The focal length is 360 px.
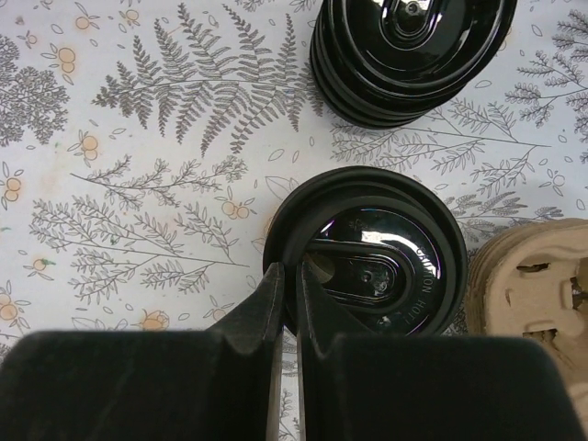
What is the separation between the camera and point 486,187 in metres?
0.256

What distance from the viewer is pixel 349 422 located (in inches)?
1.21

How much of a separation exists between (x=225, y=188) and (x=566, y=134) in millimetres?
244

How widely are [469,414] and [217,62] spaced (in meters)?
0.258

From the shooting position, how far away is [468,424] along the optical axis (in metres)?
0.029

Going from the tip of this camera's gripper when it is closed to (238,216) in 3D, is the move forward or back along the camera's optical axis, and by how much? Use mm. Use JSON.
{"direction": "forward", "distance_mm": 104}

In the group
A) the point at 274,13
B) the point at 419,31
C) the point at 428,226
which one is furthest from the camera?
the point at 274,13

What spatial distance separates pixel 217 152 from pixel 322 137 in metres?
0.073

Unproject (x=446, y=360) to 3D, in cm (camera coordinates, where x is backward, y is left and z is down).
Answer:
(-3.2, -1.4, 1.2)

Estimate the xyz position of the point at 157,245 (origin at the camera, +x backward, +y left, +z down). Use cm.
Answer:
(-25.4, 9.7, 1.5)

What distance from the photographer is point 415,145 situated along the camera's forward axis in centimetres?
25.2

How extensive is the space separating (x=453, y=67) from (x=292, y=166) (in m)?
0.114

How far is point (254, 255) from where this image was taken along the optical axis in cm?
25.6

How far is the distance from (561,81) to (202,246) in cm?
27.8

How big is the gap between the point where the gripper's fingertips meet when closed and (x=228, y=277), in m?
0.118

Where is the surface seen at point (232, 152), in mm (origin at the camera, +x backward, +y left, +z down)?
(-250, 42, -50)

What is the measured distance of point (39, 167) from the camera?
24.8 cm

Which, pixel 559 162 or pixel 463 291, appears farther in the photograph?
pixel 559 162

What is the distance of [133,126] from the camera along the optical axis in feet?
0.809

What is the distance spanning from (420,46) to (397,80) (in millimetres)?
28

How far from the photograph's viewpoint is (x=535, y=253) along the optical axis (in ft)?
0.625

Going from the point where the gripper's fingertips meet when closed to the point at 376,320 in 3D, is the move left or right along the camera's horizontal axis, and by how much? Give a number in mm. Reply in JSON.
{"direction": "right", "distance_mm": 35}

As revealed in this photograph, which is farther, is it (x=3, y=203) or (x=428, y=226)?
(x=3, y=203)

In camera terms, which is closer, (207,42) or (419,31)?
(419,31)

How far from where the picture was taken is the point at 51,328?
0.846 ft

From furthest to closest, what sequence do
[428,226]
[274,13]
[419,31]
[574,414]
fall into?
[274,13], [419,31], [428,226], [574,414]

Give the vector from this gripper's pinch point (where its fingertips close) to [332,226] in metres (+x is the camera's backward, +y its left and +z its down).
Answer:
(0.004, -0.017, -0.018)
